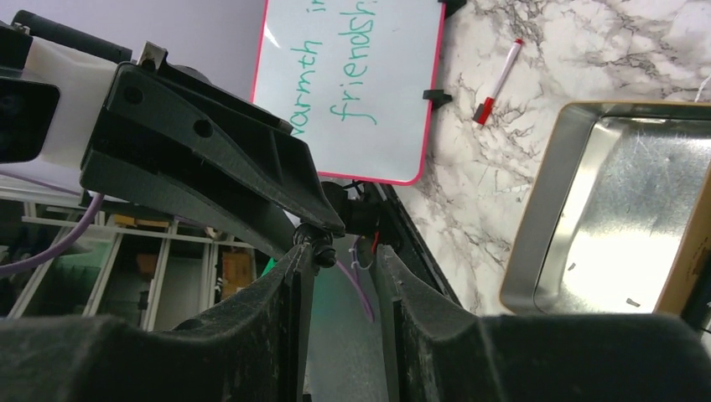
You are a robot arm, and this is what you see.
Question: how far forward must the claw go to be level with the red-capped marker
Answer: approx. 30.1 cm

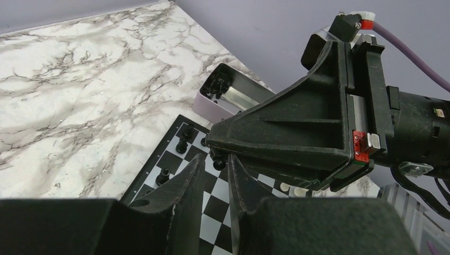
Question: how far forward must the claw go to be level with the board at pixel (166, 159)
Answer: approx. 11.6 cm

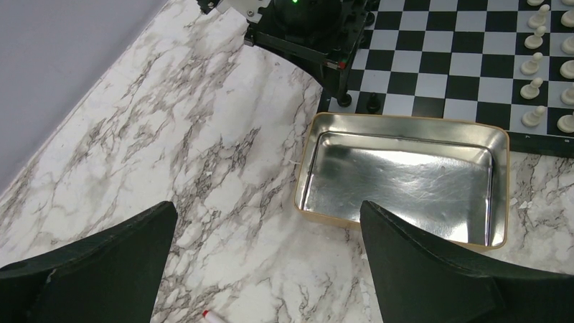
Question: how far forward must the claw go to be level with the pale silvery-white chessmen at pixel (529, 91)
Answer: approx. 18.4 cm

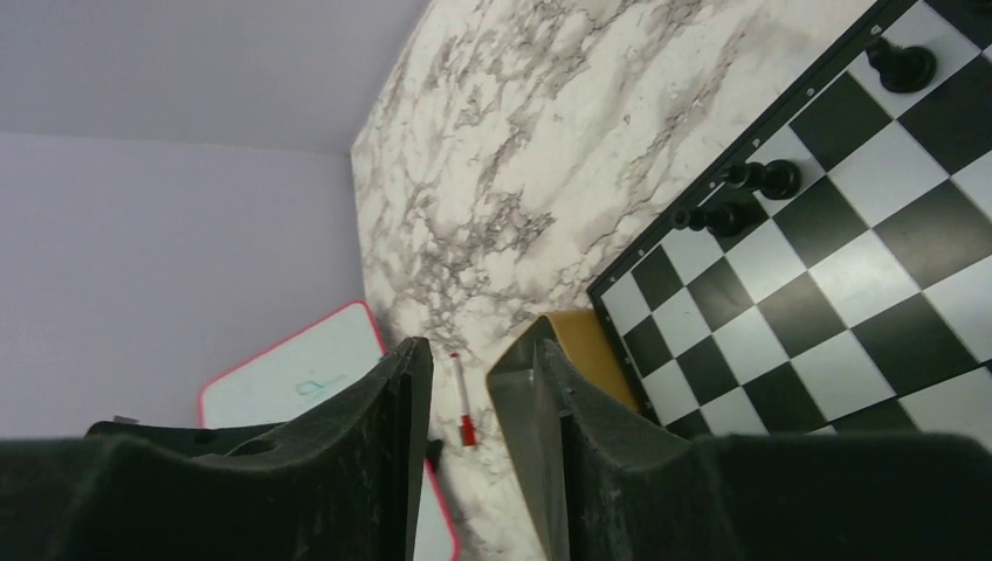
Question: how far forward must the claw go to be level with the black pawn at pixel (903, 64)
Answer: approx. 10.6 cm

